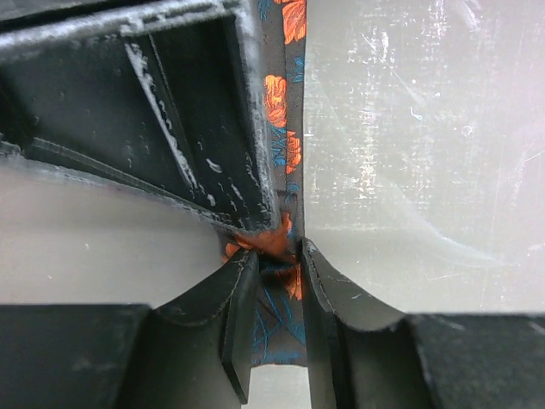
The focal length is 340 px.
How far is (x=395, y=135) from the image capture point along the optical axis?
0.558 ft

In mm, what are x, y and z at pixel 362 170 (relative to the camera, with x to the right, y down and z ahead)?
(47, -18, 173)

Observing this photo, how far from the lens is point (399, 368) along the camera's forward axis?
0.121 feet

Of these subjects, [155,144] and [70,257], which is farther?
[70,257]

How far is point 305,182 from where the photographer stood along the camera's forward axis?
6.87 inches

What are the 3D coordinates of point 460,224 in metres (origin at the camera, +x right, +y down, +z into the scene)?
(0.100, 0.011, 0.177)

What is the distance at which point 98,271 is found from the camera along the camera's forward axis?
0.602ft

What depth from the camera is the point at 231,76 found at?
0.260ft

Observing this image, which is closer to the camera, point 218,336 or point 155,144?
point 218,336

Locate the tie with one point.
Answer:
(289, 145)

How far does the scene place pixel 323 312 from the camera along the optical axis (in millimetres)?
74

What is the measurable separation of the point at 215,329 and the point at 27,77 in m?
0.07

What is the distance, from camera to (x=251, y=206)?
0.11 m

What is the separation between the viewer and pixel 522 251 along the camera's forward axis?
7.04 inches

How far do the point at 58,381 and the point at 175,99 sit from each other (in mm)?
65

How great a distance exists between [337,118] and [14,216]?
0.585 ft

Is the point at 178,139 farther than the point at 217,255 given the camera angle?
No

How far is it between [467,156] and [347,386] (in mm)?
152
